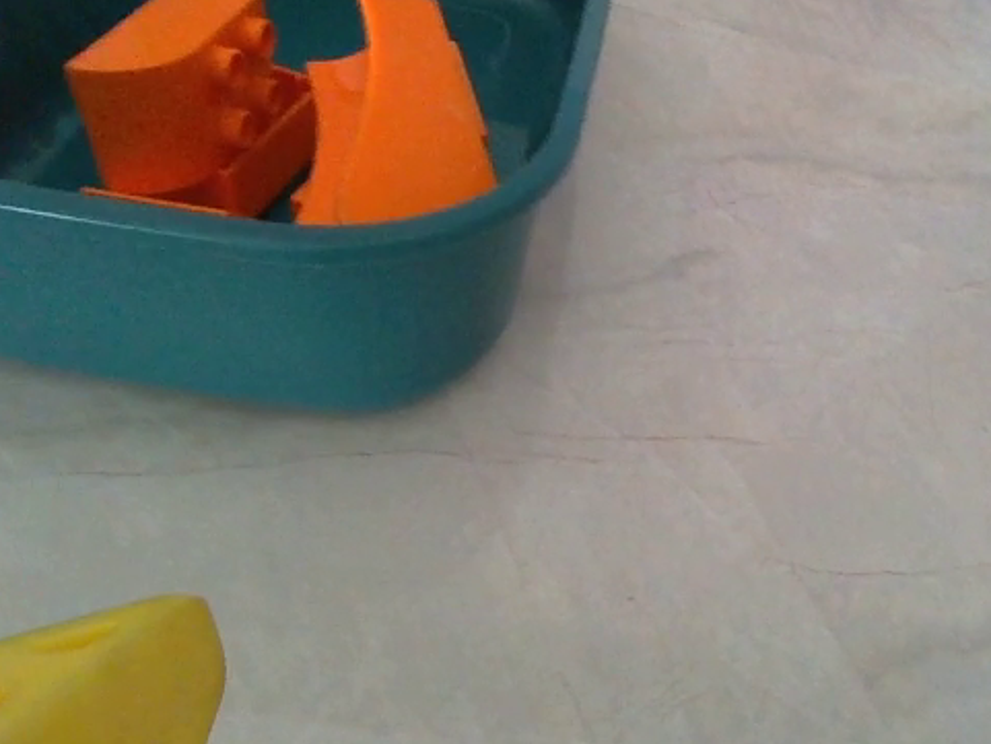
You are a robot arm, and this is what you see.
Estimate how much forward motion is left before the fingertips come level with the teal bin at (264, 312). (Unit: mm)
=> Approximately 66 mm.
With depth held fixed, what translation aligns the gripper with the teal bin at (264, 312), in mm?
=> 65 mm to the left and 10 mm up.
